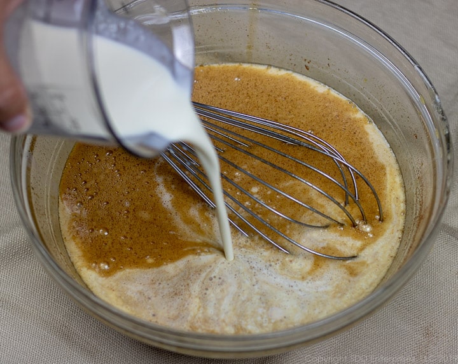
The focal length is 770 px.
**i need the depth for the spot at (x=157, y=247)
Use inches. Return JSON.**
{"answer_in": 16.8}

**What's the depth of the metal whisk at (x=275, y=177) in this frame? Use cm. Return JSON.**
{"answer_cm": 45.5}

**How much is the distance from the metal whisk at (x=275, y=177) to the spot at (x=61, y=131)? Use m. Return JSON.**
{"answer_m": 0.157}

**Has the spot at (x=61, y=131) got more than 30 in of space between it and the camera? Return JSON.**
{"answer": false}

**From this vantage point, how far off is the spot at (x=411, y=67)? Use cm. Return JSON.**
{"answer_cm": 46.2}

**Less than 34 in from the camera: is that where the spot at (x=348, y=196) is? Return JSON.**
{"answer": true}

